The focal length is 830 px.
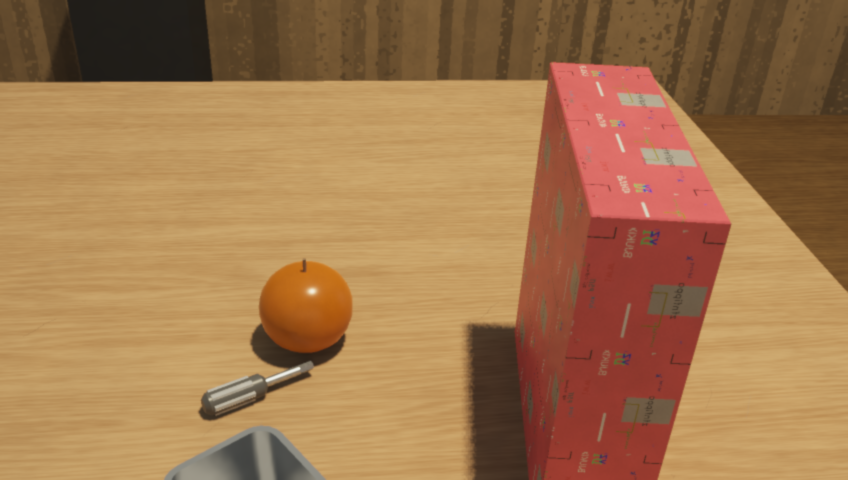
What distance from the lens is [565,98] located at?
0.456 metres

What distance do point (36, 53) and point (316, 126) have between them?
7.821 feet

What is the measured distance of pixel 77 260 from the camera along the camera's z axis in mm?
670

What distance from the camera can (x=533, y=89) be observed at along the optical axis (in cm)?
101.1

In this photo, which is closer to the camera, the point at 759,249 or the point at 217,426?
the point at 217,426

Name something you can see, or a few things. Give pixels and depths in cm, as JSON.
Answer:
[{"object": "screwdriver", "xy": [245, 390], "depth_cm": 53.5}]

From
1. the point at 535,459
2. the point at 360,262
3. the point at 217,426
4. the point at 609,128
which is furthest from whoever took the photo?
the point at 360,262

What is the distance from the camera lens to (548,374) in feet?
1.462

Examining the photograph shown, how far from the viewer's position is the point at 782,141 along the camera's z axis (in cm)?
306.8

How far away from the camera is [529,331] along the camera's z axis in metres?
0.533

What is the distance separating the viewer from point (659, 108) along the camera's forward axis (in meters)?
0.451

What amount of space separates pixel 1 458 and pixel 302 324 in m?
0.196

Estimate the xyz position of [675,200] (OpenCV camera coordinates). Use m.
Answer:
(0.111, -0.017, 0.366)

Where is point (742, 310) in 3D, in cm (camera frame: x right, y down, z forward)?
(25.1, 5.6, 65.2)

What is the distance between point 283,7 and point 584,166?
8.699 feet

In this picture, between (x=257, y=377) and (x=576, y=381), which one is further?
(x=257, y=377)

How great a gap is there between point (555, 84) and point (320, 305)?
0.212 m

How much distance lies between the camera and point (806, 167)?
2.898m
